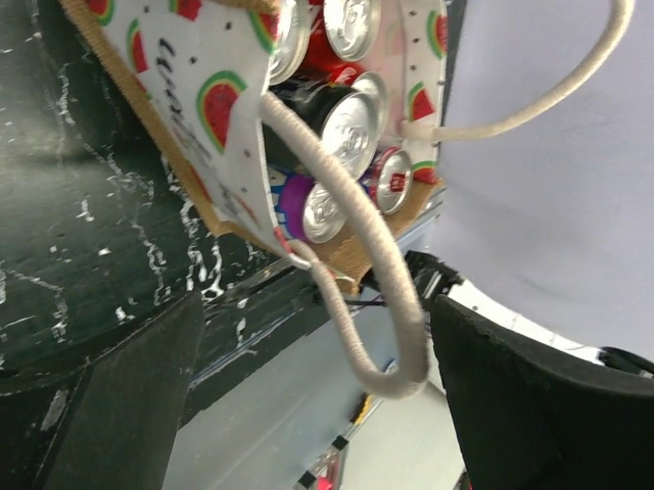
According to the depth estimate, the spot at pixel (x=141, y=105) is 10.5 in from the camera.
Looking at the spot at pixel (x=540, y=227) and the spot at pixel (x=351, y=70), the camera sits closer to the spot at pixel (x=351, y=70).
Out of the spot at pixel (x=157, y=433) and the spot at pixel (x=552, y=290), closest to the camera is the spot at pixel (x=157, y=433).
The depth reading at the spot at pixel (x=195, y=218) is 13.6 in.
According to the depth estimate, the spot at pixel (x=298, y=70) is 9.4 in from the camera.
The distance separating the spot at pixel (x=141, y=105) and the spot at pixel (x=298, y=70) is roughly 4.4 in.
